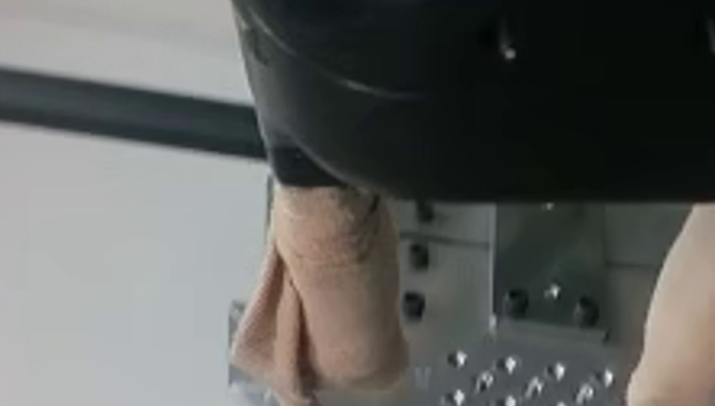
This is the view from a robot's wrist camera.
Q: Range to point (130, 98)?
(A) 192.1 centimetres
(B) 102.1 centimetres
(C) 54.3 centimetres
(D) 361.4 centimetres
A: C
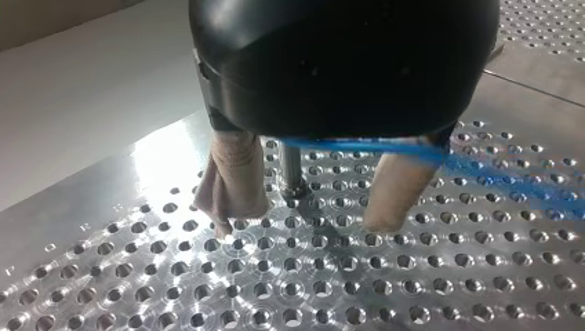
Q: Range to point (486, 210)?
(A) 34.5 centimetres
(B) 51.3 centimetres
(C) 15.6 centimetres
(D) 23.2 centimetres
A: D
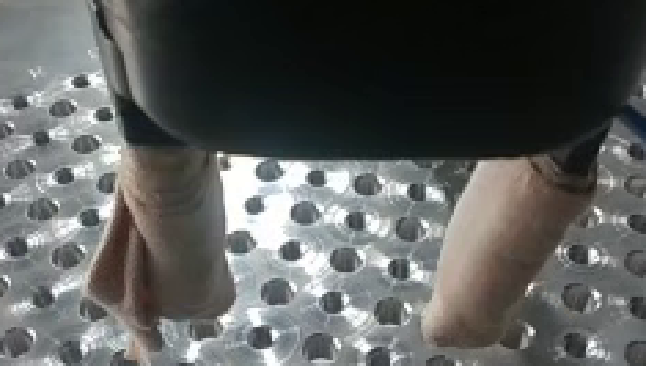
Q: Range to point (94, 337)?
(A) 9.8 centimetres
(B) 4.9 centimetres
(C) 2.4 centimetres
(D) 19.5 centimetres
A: D
